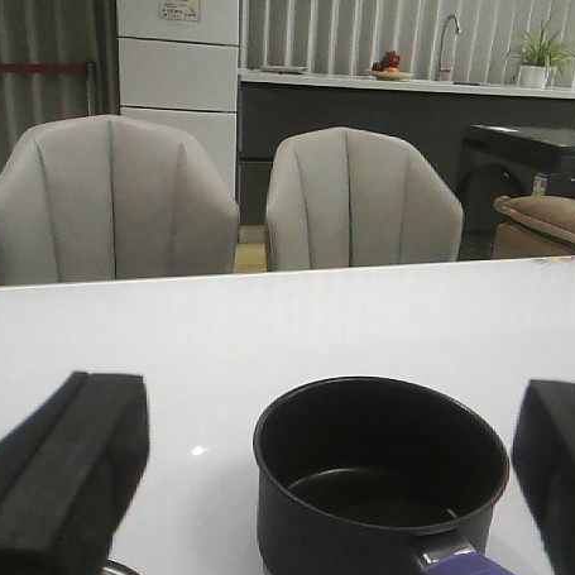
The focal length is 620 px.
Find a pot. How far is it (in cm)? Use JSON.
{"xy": [383, 477], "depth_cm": 53.1}
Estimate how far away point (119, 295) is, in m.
0.853
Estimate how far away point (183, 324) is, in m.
0.785
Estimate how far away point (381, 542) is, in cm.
35.2
